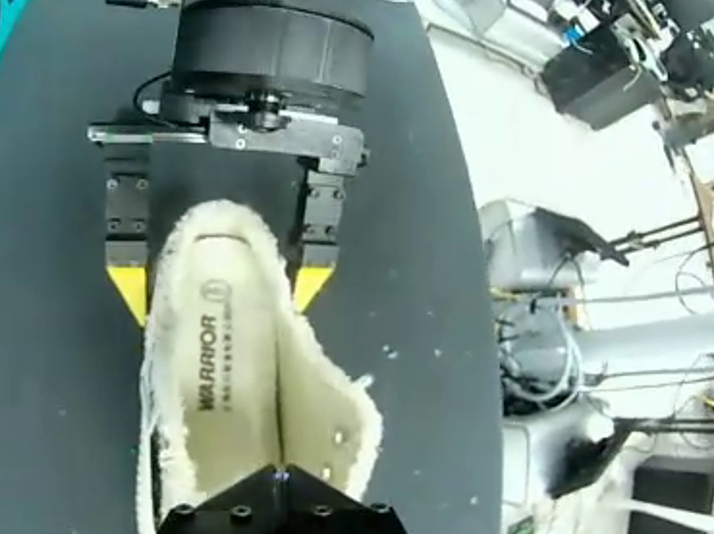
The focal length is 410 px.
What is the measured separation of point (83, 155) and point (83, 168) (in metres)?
0.01

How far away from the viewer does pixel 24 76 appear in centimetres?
21.2

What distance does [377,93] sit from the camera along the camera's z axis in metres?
0.35

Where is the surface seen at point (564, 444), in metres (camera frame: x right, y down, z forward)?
(0.571, 0.433, 0.907)

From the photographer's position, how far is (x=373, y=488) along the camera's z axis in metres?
0.25

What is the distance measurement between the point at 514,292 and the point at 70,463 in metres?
1.03

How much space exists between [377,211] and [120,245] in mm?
190

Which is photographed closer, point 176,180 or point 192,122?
point 192,122

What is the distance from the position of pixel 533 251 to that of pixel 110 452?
3.458ft

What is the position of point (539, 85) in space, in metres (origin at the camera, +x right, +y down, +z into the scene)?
(1.001, -0.979, 1.876)

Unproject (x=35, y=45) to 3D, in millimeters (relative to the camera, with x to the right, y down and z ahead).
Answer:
(-245, -199, 221)

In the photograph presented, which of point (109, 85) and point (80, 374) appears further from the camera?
point (109, 85)

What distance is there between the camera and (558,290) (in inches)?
42.48

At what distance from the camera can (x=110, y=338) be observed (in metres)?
0.20

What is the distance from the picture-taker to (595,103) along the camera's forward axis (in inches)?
66.46

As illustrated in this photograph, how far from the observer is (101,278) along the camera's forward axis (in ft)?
0.68

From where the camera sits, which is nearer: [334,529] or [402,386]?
[334,529]

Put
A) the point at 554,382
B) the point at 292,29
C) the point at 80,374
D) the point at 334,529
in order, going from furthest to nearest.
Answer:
the point at 554,382 → the point at 80,374 → the point at 292,29 → the point at 334,529

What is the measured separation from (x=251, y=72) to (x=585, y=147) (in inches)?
96.21

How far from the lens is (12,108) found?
0.20 meters

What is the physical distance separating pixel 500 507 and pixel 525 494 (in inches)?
28.04

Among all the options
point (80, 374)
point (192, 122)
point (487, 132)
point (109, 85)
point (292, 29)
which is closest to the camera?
point (292, 29)

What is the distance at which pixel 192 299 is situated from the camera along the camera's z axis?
0.20m
